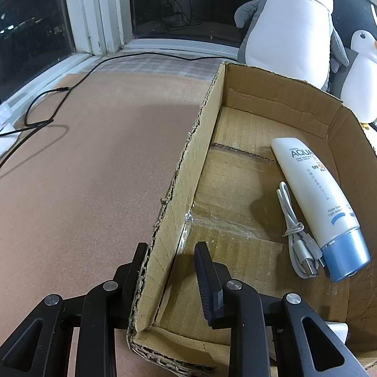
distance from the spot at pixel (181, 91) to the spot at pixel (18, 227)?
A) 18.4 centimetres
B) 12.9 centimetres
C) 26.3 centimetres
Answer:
C
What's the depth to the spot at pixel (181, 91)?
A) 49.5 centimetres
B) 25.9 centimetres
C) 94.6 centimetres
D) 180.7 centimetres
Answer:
B
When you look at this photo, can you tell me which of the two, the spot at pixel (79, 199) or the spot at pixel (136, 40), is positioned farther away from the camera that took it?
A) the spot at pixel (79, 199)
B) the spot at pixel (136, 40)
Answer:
B
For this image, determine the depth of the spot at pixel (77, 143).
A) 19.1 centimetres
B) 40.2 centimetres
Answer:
A
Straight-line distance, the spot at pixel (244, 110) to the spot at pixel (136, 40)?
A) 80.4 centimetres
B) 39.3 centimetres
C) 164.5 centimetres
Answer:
B
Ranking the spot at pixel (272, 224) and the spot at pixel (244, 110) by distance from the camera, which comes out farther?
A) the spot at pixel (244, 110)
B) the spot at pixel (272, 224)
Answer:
A
